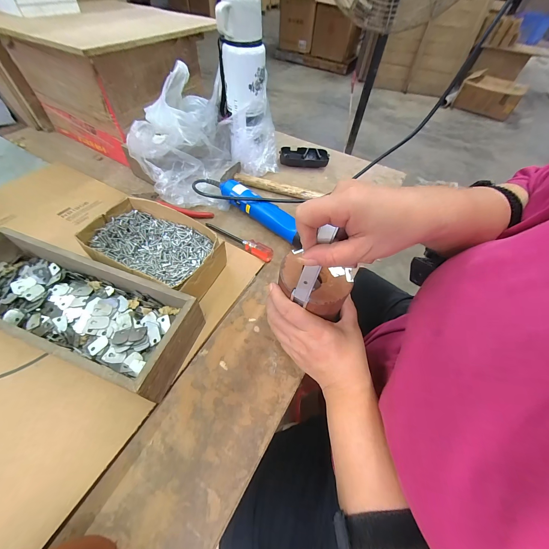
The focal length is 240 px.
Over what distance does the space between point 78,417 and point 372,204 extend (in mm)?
335

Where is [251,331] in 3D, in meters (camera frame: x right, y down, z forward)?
(-0.031, 0.075, 0.322)

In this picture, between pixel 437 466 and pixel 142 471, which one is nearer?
pixel 437 466

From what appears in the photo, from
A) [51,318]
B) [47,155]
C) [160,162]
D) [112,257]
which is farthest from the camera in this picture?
[47,155]

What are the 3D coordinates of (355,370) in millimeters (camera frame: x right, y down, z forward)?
(80, 95, 239)

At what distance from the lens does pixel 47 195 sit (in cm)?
43.1

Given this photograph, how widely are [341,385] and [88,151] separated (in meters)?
0.693

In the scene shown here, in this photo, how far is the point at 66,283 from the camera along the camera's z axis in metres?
0.304

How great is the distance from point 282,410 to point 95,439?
0.611ft

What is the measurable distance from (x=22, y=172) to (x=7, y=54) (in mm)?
226

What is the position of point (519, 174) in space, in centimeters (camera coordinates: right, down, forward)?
(26.0, -10.6, 26.0)

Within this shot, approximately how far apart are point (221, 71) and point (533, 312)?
0.545m

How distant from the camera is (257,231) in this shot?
1.418ft

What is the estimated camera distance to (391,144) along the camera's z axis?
7.036 ft

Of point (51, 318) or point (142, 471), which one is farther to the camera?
point (51, 318)

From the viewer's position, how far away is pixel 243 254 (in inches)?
15.19

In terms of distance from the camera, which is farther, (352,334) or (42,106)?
(42,106)

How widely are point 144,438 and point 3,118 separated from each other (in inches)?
31.50

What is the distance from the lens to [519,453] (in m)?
0.108

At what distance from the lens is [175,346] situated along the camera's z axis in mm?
247

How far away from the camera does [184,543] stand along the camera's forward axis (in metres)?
0.204

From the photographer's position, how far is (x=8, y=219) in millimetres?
391

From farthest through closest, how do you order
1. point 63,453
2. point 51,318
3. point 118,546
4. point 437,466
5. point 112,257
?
1. point 112,257
2. point 51,318
3. point 63,453
4. point 118,546
5. point 437,466
